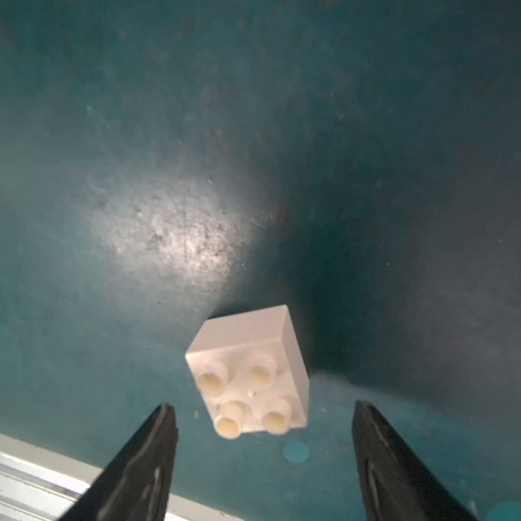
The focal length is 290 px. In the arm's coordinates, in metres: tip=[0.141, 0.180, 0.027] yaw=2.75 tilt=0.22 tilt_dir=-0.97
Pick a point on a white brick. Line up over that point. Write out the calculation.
White brick: at (250, 369)
Going straight down, the gripper lands at: (254, 424)
Offset right in the picture ≈ -0.001 m
Offset up in the picture ≈ 0.020 m
Picture right, in the arm's axes = (cos(yaw), sin(yaw)) = (cos(2.75), sin(2.75)) = (-0.924, 0.382)
Picture up, in the arm's axes = (-sin(yaw), cos(yaw)) = (-0.382, -0.924)
Move = offset right · picture right + offset up · picture up = -0.001 · (-0.924, 0.382) + 0.020 · (-0.382, -0.924) = (-0.007, -0.019) m
New position = tip + move = (0.141, 0.180) + (-0.007, -0.019) = (0.134, 0.161) m
Length of the move = √((-0.007)² + (-0.019)²) = 0.02025 m
Lined up already (within 0.02 m)? 0.02025 ≥ 0.02, so no
